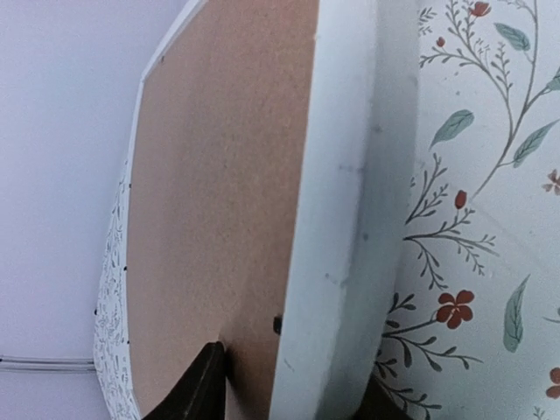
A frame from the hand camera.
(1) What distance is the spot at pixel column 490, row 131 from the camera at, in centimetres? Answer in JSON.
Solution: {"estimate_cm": 10.8}
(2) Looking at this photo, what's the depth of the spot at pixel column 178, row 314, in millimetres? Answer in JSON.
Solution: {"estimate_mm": 129}
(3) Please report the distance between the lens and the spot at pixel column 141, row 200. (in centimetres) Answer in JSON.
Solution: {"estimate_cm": 20.1}
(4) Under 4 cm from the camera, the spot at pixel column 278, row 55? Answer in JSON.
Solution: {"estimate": false}
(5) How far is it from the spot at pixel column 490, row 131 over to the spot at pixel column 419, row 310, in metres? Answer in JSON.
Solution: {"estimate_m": 0.088}
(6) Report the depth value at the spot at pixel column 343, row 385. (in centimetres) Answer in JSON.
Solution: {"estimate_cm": 5.5}
